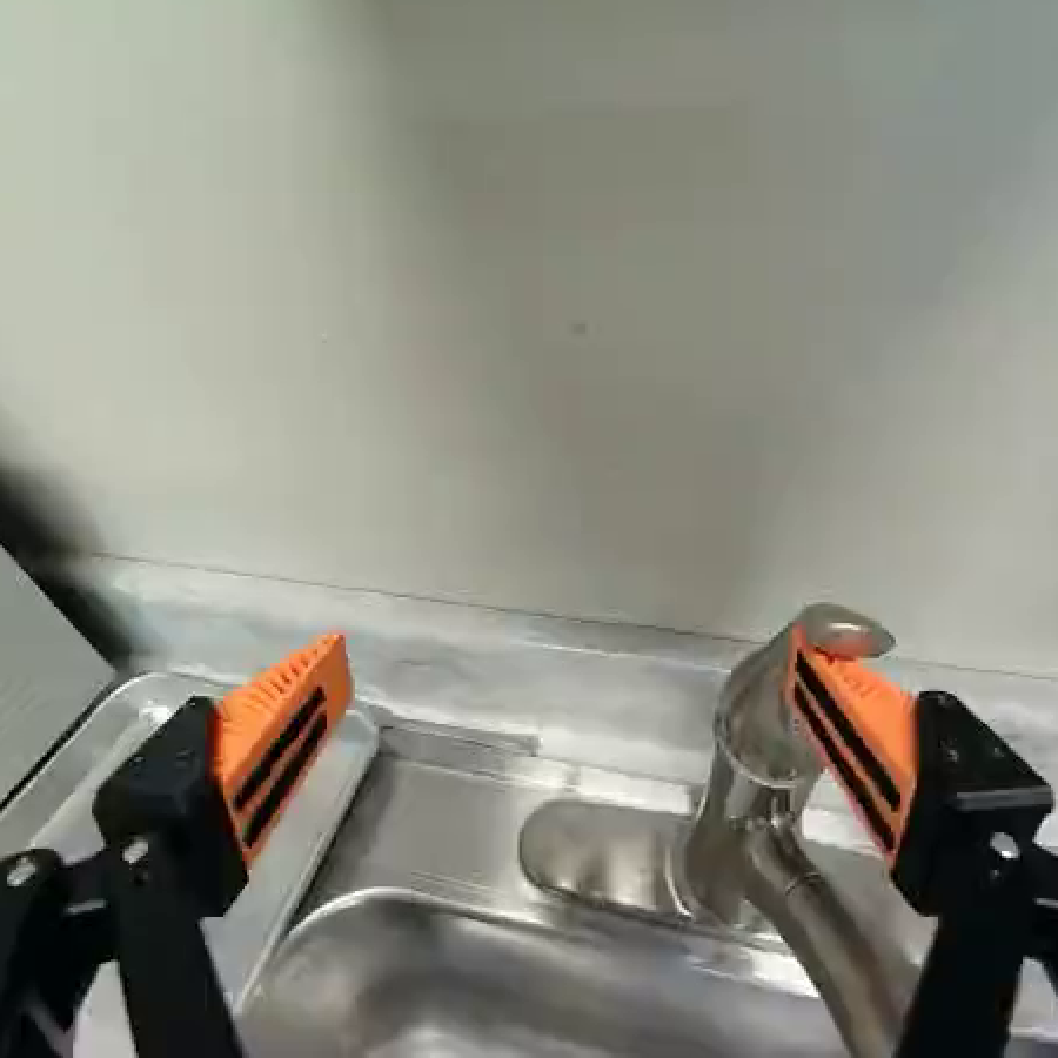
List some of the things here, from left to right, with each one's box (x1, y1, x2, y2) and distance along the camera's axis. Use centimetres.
1. stainless steel sink: [242, 891, 844, 1058], 37.2 cm
2. metal faucet: [670, 604, 915, 1058], 24.6 cm

